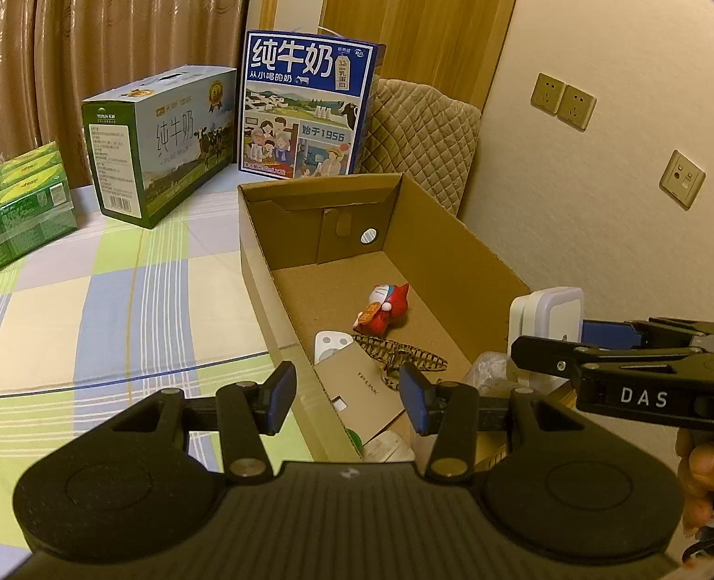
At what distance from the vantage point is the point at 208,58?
42.06 inches

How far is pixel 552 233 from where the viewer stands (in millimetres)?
730

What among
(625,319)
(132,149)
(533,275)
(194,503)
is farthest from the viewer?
(533,275)

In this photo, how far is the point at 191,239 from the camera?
45.0 cm

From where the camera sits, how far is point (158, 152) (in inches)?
15.87

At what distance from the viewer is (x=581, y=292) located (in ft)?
0.63

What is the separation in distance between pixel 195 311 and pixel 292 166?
1.124 feet

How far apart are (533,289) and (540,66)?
1.883 ft

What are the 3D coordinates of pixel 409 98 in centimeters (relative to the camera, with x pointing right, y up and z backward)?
(11.5, 40.9, -65.0)

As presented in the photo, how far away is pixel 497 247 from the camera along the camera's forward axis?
900mm

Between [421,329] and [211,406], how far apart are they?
338 millimetres

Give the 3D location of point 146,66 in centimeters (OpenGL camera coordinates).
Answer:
(-80.5, 86.2, -92.6)

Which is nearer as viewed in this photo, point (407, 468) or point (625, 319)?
point (407, 468)

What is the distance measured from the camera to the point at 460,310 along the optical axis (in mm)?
380

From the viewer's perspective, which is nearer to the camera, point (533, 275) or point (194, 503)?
point (194, 503)

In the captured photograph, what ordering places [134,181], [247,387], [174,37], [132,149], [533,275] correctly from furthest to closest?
[174,37] > [533,275] > [134,181] > [132,149] > [247,387]

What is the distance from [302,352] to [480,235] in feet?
2.83

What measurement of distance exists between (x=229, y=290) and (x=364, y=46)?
0.41 meters

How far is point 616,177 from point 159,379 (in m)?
0.85

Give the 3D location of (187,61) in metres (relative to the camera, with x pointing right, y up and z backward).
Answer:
(-0.650, 0.883, -0.992)

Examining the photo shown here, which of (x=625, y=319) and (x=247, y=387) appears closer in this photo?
(x=247, y=387)

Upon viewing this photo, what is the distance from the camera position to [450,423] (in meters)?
0.08

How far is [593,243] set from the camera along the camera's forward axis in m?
0.64
